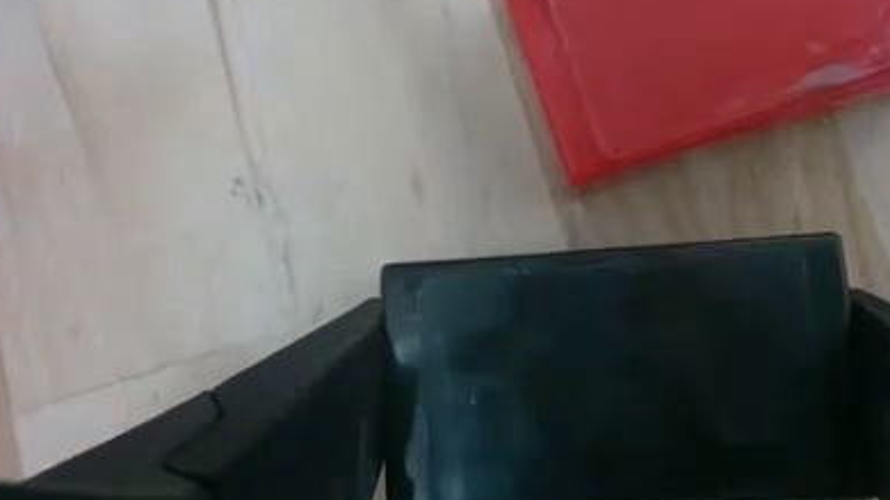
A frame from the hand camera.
(1) The arm sets a ruler down so it separates the black flat rectangle at pixel (608,380) from the red flat rectangle at pixel (745,10). Which side of the ruler is the red flat rectangle at pixel (745,10) on in the image, left or right?
Solution: right
(2) If a card slides sideways across the lens and the black flat rectangle at pixel (608,380) is still visible after the red flat rectangle at pixel (745,10) is hidden, which side did the card come from, right or left?
Solution: right
